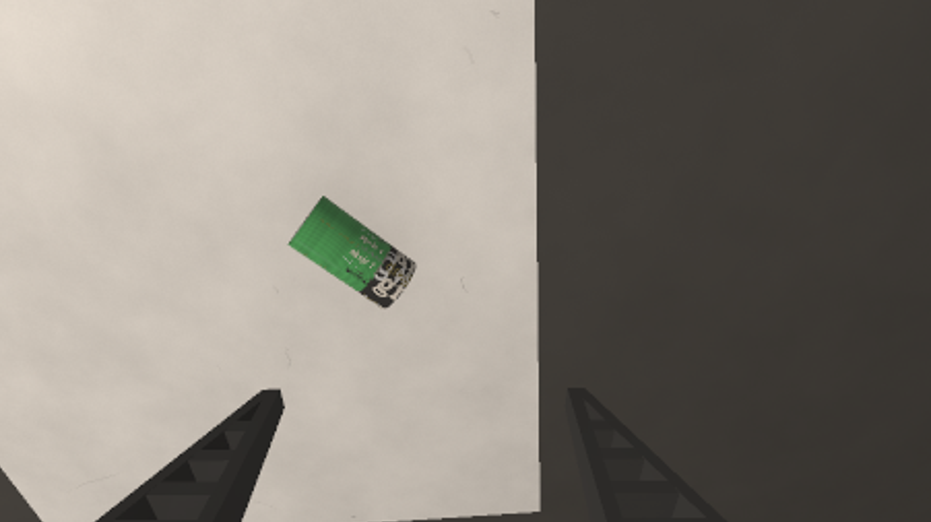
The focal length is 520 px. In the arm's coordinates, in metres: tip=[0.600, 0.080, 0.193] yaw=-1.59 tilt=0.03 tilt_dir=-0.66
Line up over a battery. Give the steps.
Battery: at (354, 254)
Going straight down, the gripper lands at: (435, 236)
Offset right in the picture ≈ -0.033 m
Offset up in the picture ≈ 0.003 m
Picture right, in the arm's axes = (cos(yaw), sin(yaw)) = (cos(-1.59), sin(-1.59)) = (-0.019, -1.000)
Picture up, in the arm's axes = (-sin(yaw), cos(yaw)) = (1.000, -0.019)
Move = offset right × picture right + offset up × picture up = -0.033 × (-0.019, -1.000) + 0.003 × (1.000, -0.019) = (0.004, 0.033) m
Goal = tip + move = (0.600, 0.080) + (0.004, 0.033) = (0.604, 0.113) m
Distance to move = √(0.004² + 0.033²) = 0.033 m
Already lined up (within 0.02 m)? 0.033 ≥ 0.02, so no
